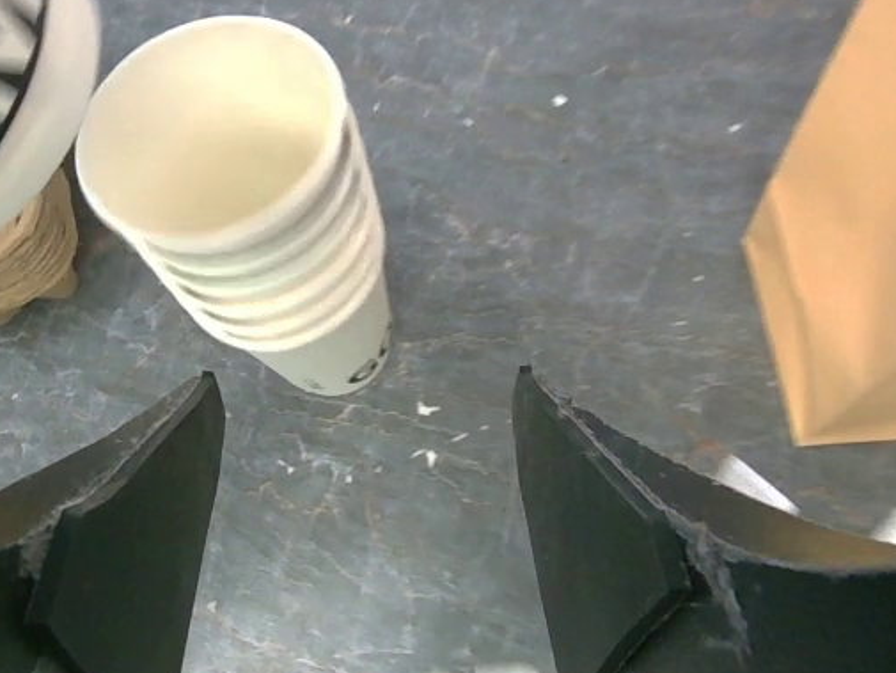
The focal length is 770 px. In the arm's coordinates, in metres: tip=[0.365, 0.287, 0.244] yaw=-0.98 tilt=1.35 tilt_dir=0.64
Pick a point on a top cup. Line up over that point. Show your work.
Top cup: at (208, 146)
Going straight down, the gripper lands at: (465, 562)
Gap right in the picture ≈ -0.063 m
Gap up in the picture ≈ 0.106 m
Picture right, in the arm's axes = (cos(yaw), sin(yaw)) = (cos(-0.98), sin(-0.98)) = (0.557, -0.830)
Picture up, in the arm's axes = (-sin(yaw), cos(yaw)) = (0.830, 0.557)
Move = gap right × picture right + gap up × picture up = -0.063 × (0.557, -0.830) + 0.106 × (0.830, 0.557) = (0.053, 0.111) m
New position = tip + move = (0.365, 0.287) + (0.053, 0.111) = (0.418, 0.398) m
Distance to move = √(0.053² + 0.111²) = 0.123 m
Lined up before the move (within 0.02 m)? 0.123 ≥ 0.02, so no
